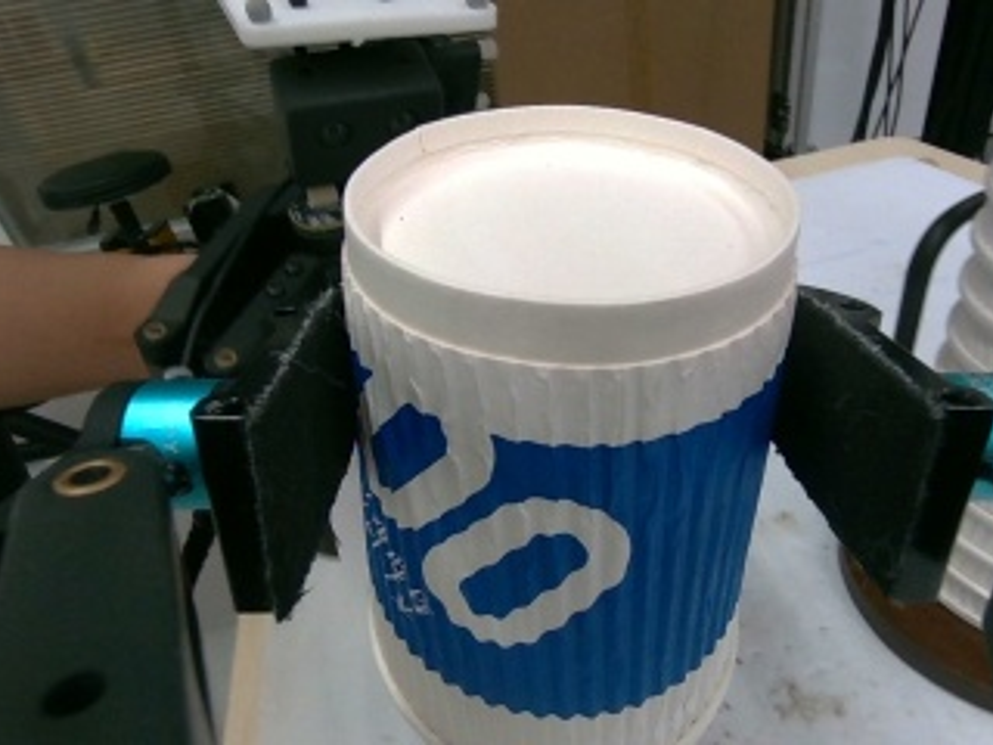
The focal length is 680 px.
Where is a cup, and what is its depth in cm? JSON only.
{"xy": [569, 234], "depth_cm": 8.5}
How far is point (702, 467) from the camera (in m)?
0.08
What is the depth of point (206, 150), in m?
2.16
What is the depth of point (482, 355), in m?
0.07
